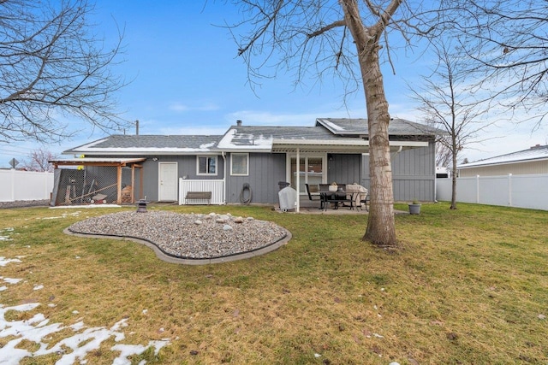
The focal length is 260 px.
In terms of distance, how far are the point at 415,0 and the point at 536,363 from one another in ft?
15.9

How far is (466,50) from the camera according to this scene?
426cm

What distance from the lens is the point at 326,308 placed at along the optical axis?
270 cm

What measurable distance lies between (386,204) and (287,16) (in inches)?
149

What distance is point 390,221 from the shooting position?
4539mm

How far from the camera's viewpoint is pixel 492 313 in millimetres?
2627

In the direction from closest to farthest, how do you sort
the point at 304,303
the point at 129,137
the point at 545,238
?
the point at 304,303, the point at 545,238, the point at 129,137

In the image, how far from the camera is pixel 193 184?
1212 cm

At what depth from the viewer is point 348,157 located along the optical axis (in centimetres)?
1172

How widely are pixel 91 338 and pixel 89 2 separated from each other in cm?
521

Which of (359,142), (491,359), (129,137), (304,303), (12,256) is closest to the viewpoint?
(491,359)

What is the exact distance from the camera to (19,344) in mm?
2084

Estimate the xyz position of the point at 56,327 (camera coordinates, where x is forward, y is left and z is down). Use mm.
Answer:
(2311, 1908, 1279)

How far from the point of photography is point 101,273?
3.65 m

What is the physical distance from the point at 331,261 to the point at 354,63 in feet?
14.5

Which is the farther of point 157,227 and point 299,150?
point 299,150

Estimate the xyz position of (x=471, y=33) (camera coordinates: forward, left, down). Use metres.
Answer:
(4.12, -3.09, -2.34)

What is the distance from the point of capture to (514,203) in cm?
1173

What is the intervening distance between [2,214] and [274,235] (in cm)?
973

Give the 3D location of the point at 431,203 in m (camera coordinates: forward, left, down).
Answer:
(12.92, -7.72, 1.05)

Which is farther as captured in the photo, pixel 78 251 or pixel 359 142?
pixel 359 142

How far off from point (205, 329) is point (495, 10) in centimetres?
559

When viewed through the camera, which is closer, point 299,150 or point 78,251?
point 78,251
